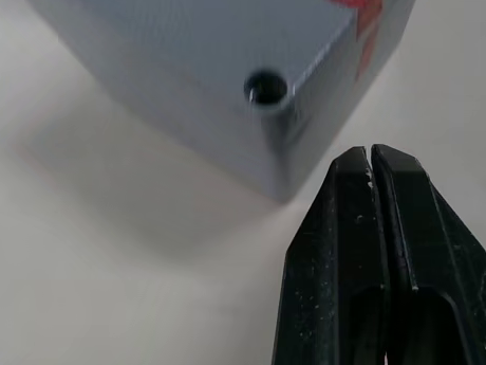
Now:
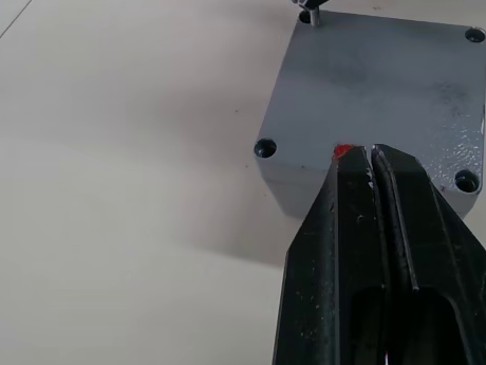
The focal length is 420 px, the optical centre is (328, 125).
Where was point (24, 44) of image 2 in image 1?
out of view
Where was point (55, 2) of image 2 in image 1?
out of view
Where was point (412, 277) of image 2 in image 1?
on the gripper
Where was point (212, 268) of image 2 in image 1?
[46, 258]
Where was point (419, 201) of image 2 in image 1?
on the gripper
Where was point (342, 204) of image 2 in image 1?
on the gripper
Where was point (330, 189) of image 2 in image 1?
on the gripper
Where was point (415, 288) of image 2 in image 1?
on the gripper
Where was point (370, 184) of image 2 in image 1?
on the gripper
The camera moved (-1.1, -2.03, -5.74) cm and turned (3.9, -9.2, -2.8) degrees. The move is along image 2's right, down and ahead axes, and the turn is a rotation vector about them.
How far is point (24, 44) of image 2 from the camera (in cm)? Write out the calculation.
In image 1: out of view, so can't triangulate
Depth by eye ~ 26.4 cm
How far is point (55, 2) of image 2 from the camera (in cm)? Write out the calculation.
In image 1: out of view, so can't triangulate
Depth by eye ~ 28.2 cm
